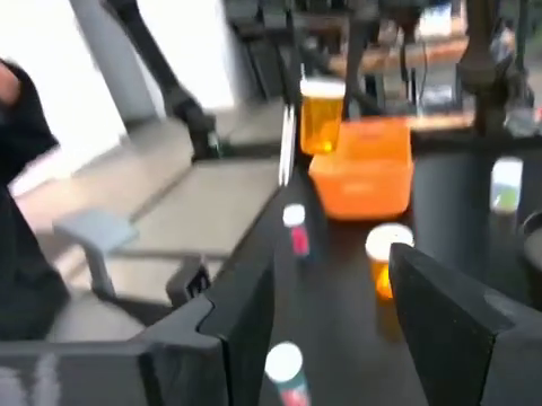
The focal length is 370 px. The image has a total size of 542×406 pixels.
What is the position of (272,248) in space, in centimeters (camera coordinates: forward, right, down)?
(44.0, 0.3, 5.5)

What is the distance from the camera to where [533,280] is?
1.032 feet

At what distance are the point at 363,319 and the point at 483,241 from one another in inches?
6.44

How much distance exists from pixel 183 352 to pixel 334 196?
0.43 meters

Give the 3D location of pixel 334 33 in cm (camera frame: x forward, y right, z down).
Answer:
(33.8, 6.0, -16.0)

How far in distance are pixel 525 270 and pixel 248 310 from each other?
1.168ft

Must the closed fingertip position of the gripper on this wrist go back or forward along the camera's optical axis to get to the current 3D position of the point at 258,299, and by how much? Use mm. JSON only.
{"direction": "back", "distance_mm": 27}

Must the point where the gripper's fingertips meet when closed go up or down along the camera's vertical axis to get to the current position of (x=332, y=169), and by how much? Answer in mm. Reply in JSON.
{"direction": "up", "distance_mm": 61}

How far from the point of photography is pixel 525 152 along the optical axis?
492 mm

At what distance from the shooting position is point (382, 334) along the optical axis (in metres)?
0.31

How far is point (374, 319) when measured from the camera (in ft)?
1.06

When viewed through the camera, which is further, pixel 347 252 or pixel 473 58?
pixel 473 58

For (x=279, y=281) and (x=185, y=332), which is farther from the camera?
(x=279, y=281)

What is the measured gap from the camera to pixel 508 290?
31.2 centimetres

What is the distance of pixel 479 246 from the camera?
0.37 meters

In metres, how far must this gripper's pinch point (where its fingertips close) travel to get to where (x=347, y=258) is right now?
0.30

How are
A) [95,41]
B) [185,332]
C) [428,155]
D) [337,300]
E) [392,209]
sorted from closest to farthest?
1. [185,332]
2. [337,300]
3. [392,209]
4. [428,155]
5. [95,41]

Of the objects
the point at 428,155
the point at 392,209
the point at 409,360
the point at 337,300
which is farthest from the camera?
the point at 428,155

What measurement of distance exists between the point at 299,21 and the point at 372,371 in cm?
31.1

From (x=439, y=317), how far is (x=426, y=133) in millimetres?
605

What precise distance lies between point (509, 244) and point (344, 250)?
0.17 meters

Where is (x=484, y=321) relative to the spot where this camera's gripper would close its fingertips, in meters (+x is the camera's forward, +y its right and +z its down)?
(-0.050, 0.015, 0.001)

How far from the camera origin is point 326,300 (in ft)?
1.16

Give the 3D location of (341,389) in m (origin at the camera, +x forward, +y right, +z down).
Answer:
(0.275, 0.054, 0.143)

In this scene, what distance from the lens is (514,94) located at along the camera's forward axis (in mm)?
567

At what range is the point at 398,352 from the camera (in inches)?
11.39
